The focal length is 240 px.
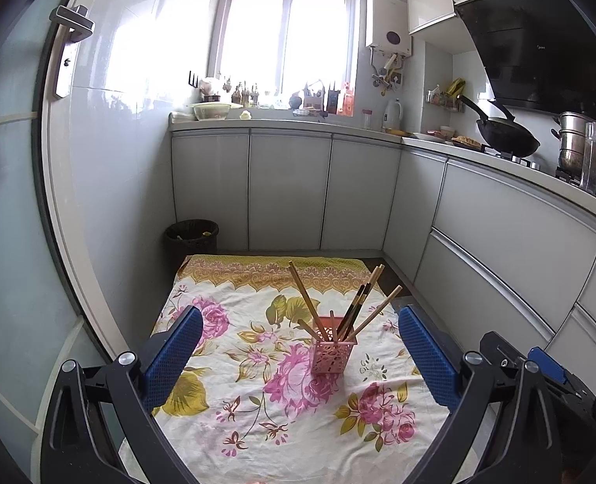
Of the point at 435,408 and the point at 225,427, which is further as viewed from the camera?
the point at 435,408

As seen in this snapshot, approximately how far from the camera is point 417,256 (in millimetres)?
1084

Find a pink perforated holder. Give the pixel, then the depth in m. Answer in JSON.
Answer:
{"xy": [332, 355], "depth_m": 0.408}

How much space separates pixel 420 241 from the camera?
1056 millimetres

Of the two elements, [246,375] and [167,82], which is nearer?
[246,375]

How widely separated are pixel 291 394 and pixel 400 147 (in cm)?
125.8

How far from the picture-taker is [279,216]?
49.54 inches

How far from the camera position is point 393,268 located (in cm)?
131.5

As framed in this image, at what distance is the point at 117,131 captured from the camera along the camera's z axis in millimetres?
526

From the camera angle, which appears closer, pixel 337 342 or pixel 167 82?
pixel 337 342

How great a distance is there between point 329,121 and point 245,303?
4.649 feet

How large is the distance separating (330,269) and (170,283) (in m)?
0.808

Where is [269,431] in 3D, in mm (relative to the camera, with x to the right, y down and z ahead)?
(-50, 315, 309)

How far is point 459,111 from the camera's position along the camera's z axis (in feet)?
3.873

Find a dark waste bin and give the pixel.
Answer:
[192,238]

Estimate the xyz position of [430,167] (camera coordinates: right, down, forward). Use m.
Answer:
(0.605, -0.339, 0.945)

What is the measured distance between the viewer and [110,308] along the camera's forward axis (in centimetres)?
53.5

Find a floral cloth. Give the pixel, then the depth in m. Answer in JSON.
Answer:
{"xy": [263, 416], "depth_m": 0.335}

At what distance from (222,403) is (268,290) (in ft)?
1.167

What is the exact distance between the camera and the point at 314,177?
3.912ft
